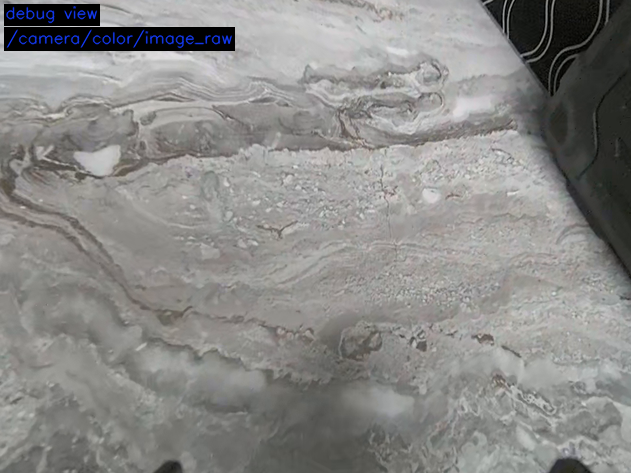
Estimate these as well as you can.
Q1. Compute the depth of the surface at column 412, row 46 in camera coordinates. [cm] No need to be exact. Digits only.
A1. 32

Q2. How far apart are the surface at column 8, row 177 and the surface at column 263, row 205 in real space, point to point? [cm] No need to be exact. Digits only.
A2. 12

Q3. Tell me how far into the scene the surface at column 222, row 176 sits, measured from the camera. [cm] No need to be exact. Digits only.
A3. 25

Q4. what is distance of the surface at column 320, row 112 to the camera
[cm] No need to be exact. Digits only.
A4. 28

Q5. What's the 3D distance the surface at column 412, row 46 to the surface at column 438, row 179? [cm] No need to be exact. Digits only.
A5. 12

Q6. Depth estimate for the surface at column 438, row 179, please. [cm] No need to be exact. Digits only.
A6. 26

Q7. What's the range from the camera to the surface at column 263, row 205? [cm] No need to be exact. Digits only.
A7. 24

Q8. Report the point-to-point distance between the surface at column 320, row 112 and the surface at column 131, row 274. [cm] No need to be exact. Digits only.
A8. 14

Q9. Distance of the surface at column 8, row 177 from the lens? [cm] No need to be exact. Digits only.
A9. 23

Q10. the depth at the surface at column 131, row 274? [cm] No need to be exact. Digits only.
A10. 21

